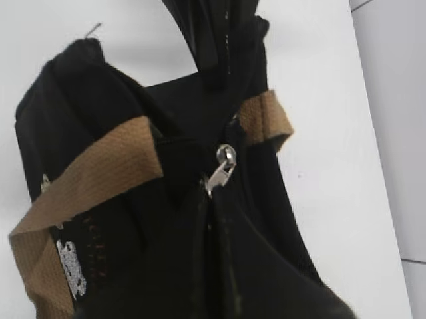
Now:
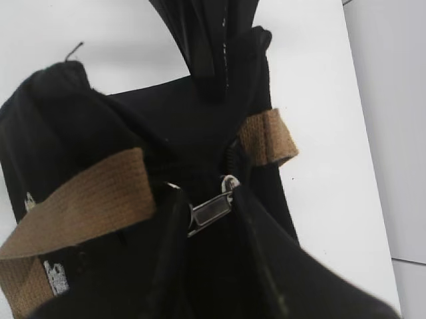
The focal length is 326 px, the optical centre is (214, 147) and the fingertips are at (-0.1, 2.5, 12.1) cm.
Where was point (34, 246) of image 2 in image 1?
[50, 218]
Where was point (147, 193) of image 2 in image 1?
[153, 155]
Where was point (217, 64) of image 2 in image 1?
[220, 53]
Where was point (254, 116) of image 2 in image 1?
[252, 98]
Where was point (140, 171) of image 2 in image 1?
[147, 136]
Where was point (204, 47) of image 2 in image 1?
[208, 38]
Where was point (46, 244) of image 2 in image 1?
[61, 215]
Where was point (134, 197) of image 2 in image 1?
[142, 159]
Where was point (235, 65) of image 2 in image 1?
[237, 54]
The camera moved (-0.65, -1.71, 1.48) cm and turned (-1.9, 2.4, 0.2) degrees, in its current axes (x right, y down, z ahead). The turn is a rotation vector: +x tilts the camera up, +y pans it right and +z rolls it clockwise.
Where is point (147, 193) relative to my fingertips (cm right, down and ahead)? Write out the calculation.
Same point in image 1: (153, 155)
Lens distortion: small
Without the rotation = (153, 155) rotated by (1.9, -2.4, -0.2) degrees = (139, 144)
Disparity in y = 144 - 193 = -49 px
Pixels from centre = 144 - 147 = -3 px
Depth = (focal length × move down - pixels from centre × move ahead) / disparity = (326 × (-1.71) - (-3) × 1.48) / (-49) = (-557.46 - (-4.44)) / (-49) = -553.02 / (-49) = 11.3 cm
Right of the camera = (x - centre x) × depth / focal length = (147 - 214) × 11.3 / 326 = -2.3 cm
Down from the camera = (y - centre y) × depth / focal length = (193 - 147) × 11.3 / 326 = 1.6 cm
Offset = (right, down, depth) - fingertips = (-2.3, 1.6, 11.3) - (-0.1, 2.5, 12.1) = (-2.2, -0.9, -0.8) cm
Would the fingertips close on that exact spot? maybe
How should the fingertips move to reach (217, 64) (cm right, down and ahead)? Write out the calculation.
Same point in image 1: (220, 53)
Lens distortion: small
Without the rotation = (220, 53) rotated by (1.9, -2.4, -0.2) degrees = (206, 41)
Disparity in y = 41 - 64 = -23 px
Pixels from centre = 41 - 147 = -106 px
Depth = (focal length × move down - pixels from centre × move ahead) / disparity = (326 × (-1.71) - (-106) × 1.48) / (-23) = (-557.46 - (-156.88)) / (-23) = -400.58 / (-23) = 17.4 cm
Right of the camera = (x - centre x) × depth / focal length = (217 - 214) × 17.4 / 326 = 0.2 cm
Down from the camera = (y - centre y) × depth / focal length = (64 - 147) × 17.4 / 326 = -4.4 cm
Offset = (right, down, depth) - fingertips = (0.2, -4.4, 17.4) - (-0.1, 2.5, 12.1) = (0.3, -6.9, 5.3) cm
Would the fingertips close on that exact spot? no
